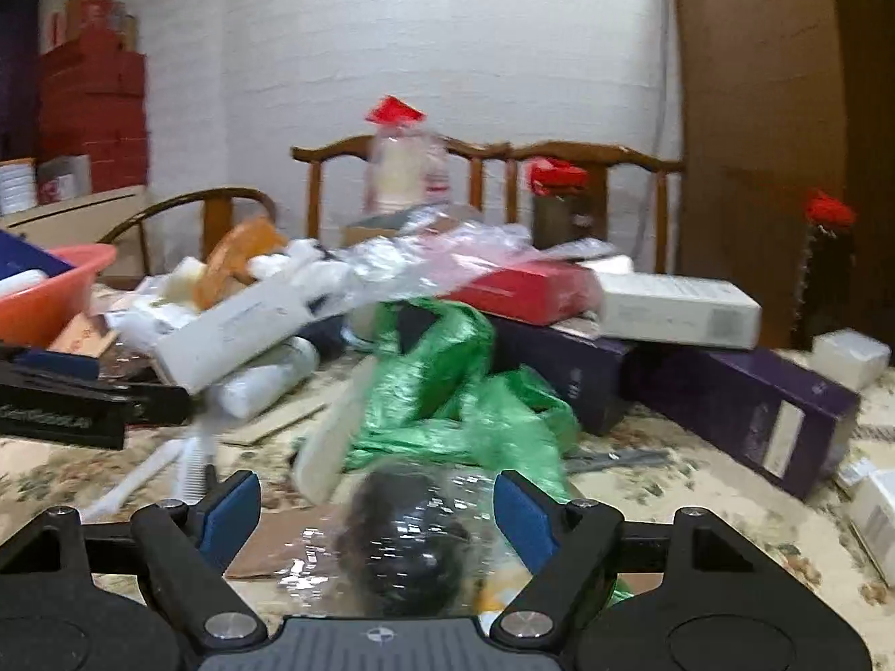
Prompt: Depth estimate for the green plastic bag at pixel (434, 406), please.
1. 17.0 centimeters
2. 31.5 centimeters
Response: 2. 31.5 centimeters

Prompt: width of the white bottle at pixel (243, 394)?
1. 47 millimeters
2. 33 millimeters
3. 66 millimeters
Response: 2. 33 millimeters

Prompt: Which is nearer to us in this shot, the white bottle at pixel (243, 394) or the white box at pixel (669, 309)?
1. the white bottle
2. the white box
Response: 2. the white box

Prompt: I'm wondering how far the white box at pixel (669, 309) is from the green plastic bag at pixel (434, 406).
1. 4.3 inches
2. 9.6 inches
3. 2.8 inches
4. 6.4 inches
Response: 4. 6.4 inches

